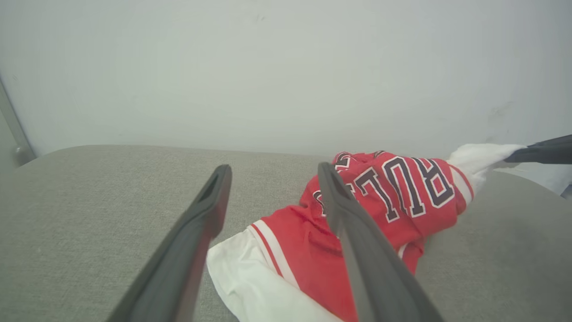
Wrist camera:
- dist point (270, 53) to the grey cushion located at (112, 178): 0.418 meters.
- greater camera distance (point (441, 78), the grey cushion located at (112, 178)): Point (441, 78).
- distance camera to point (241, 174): 0.366 meters.
